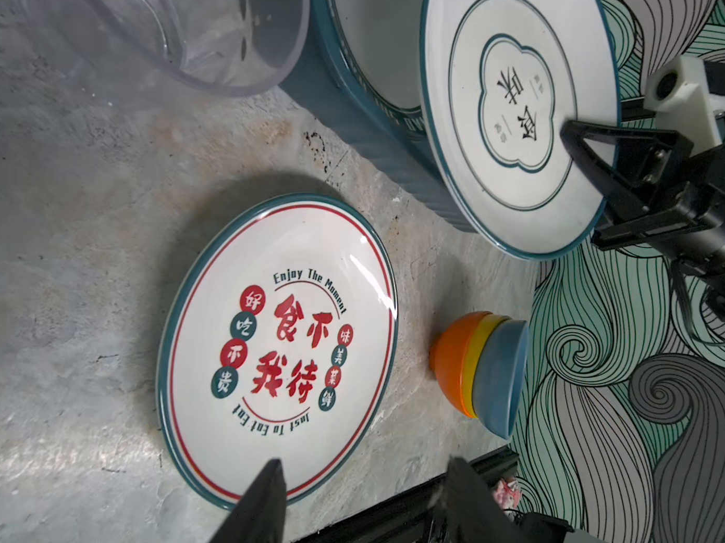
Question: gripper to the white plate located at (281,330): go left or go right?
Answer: left

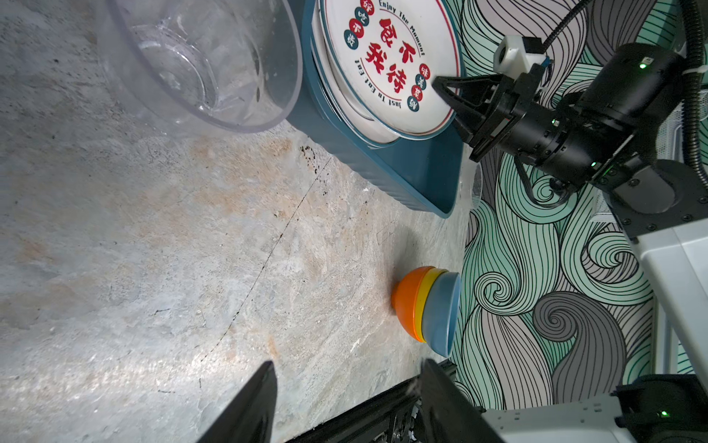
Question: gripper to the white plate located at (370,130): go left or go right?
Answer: right

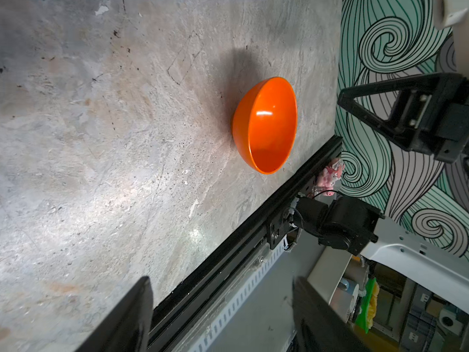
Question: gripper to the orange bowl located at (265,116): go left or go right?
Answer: right

